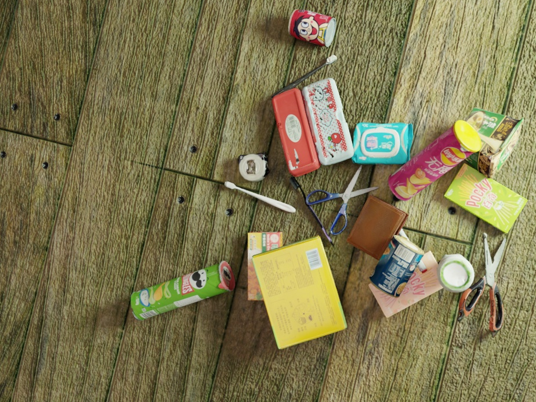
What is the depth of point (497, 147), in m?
1.060
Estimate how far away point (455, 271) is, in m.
1.037
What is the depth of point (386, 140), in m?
1.153
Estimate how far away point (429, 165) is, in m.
1.060
